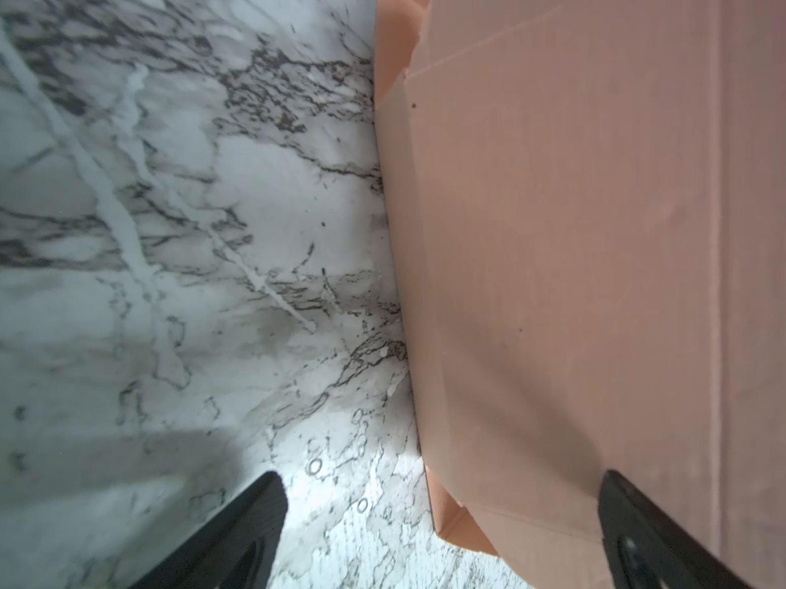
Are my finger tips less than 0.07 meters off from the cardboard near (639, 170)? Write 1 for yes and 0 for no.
0
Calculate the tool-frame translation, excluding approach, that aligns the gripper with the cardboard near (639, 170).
right by 0.047 meters and up by 0.079 meters
